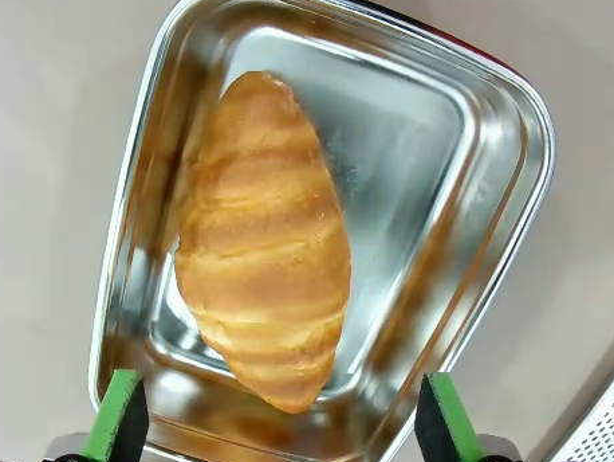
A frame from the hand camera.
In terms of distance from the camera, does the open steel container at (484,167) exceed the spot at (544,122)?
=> Yes
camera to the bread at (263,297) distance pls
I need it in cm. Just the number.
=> 16.7
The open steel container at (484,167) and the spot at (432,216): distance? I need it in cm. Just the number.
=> 3.4
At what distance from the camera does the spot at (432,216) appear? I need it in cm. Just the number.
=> 20.1
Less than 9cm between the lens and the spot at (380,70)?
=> No
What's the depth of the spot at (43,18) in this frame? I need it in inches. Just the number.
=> 6.8
